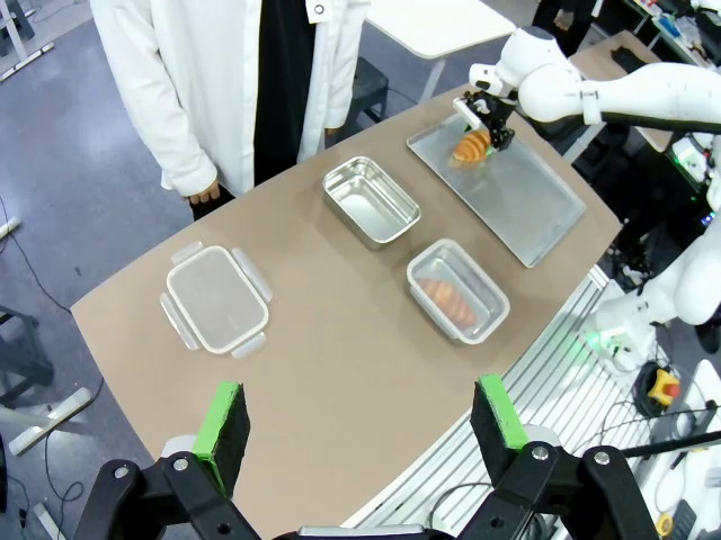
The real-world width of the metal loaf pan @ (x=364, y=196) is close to 0.18 m.
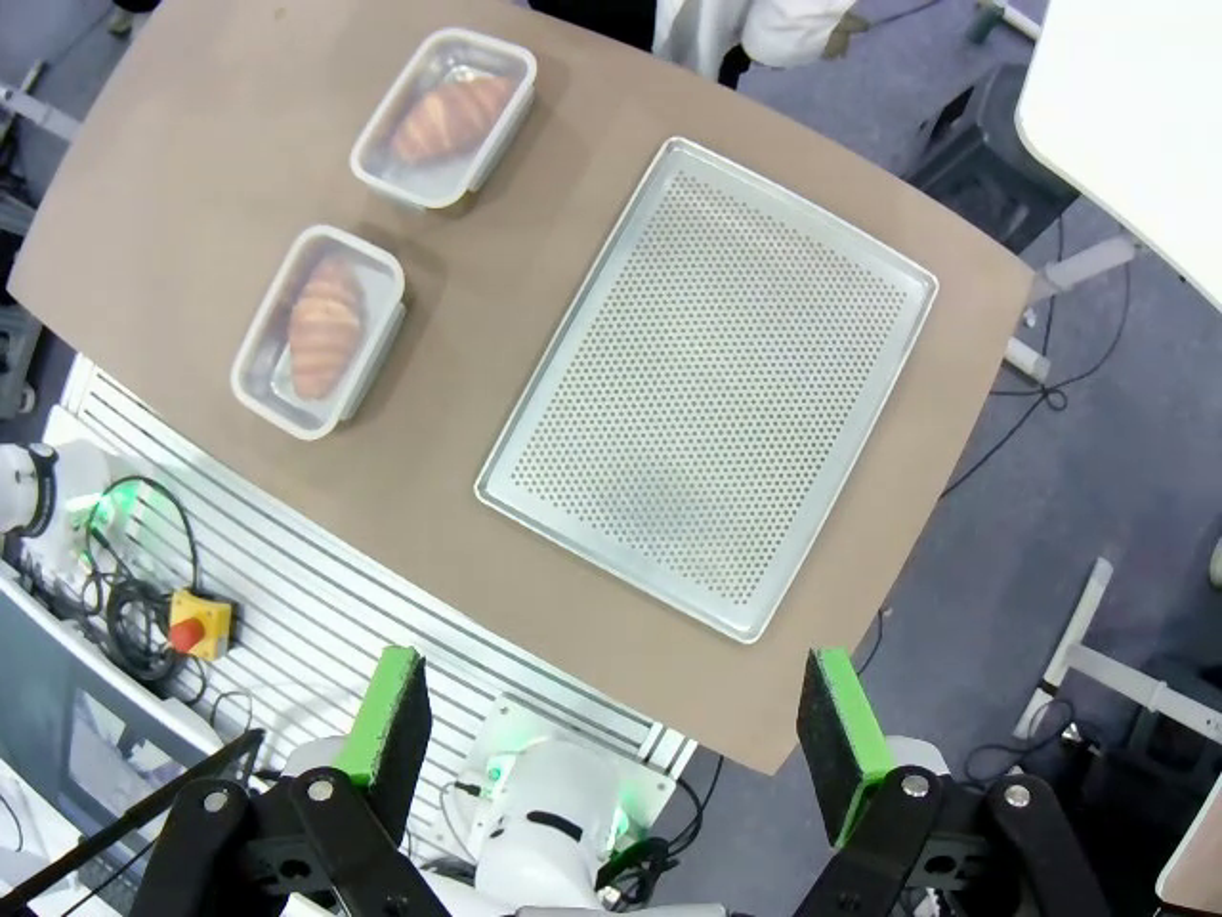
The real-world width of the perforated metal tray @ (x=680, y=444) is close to 0.31 m.
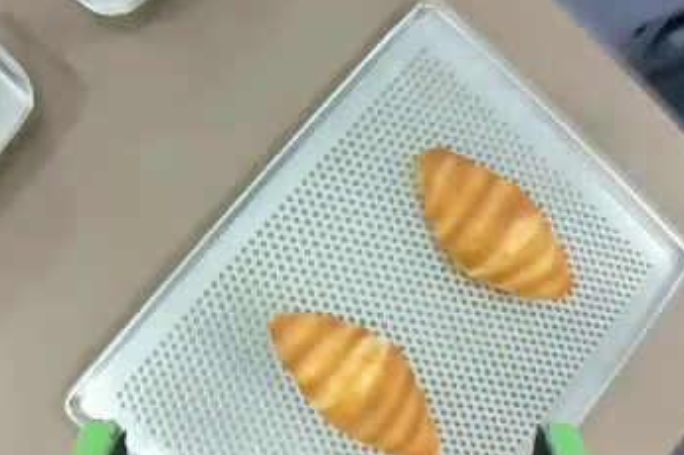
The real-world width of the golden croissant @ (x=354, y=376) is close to 0.07 m.
